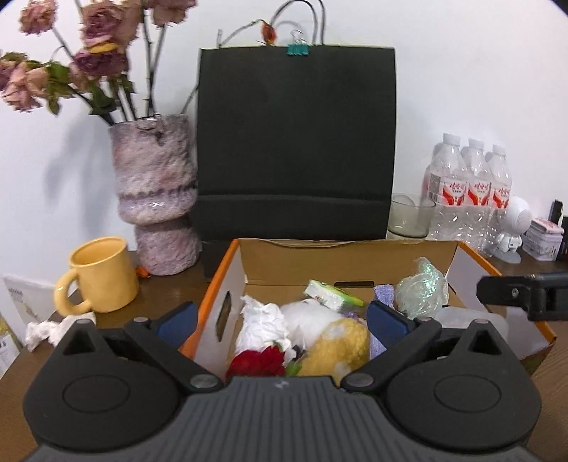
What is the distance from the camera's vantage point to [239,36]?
323 mm

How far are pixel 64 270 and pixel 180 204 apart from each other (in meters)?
0.499

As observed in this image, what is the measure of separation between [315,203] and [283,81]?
16.0 cm

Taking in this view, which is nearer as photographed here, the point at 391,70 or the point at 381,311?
the point at 381,311

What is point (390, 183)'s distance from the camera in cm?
31.0

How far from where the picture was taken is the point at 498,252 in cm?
42.4

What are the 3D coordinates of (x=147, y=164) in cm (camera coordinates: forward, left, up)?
(30.7, 17.8, 9.8)

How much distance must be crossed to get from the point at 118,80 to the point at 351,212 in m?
0.348

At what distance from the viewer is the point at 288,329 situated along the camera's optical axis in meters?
0.218

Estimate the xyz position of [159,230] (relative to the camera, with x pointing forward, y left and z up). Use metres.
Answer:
(0.361, 0.182, 0.012)

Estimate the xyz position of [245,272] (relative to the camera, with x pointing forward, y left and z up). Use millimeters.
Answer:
(359, 51, -47)

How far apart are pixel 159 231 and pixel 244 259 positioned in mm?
137

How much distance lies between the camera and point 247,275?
0.361m

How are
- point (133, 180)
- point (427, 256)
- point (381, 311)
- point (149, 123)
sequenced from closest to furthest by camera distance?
1. point (381, 311)
2. point (149, 123)
3. point (133, 180)
4. point (427, 256)

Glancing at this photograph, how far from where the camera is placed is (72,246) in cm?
50.3

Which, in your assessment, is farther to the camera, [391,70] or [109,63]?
[391,70]

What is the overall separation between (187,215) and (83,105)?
0.357m

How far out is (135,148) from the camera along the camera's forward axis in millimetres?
294

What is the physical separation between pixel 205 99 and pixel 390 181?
25.4cm

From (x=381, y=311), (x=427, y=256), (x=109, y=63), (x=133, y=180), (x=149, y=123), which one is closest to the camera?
(x=381, y=311)

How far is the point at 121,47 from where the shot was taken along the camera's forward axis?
0.193 meters

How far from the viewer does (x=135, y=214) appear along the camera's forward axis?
327 millimetres

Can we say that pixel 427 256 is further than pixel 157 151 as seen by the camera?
Yes
